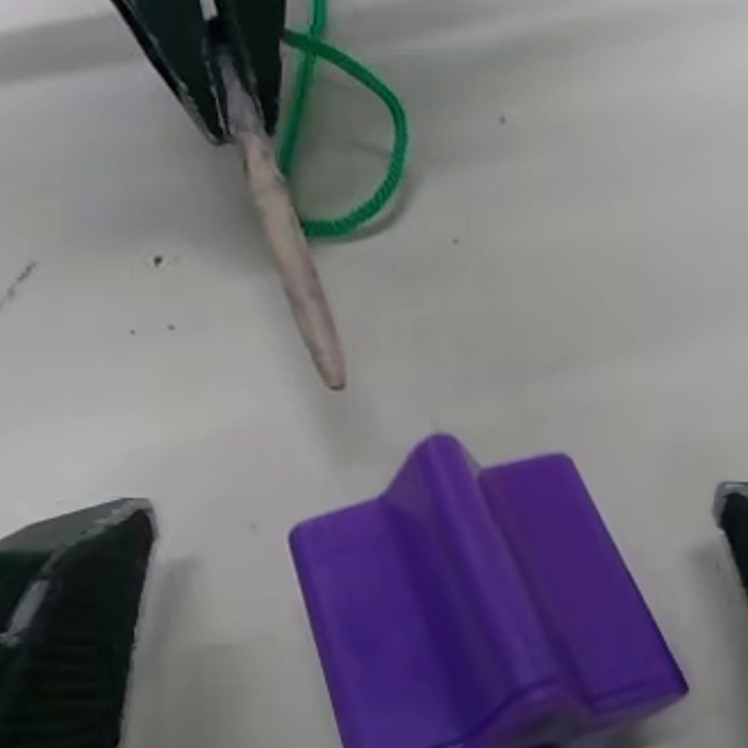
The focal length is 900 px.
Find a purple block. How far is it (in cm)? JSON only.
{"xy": [485, 633], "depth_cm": 7.7}
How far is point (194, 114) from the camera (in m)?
0.122
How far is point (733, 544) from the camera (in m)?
0.100
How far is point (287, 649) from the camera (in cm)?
10.5
